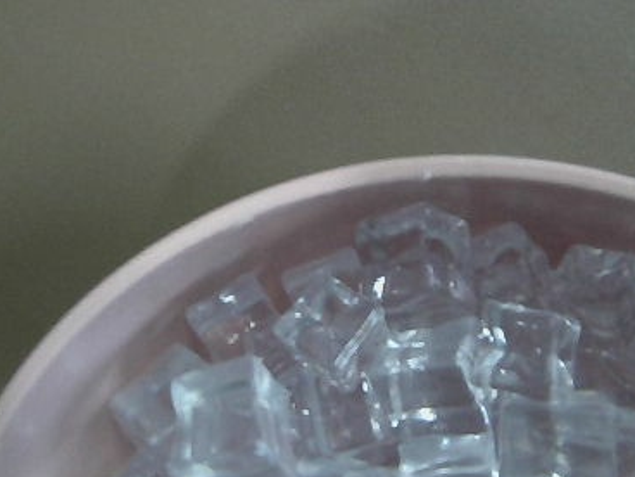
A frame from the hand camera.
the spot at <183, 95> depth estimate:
0.232m
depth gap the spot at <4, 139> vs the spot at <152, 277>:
0.089m
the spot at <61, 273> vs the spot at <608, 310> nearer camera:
the spot at <608, 310>
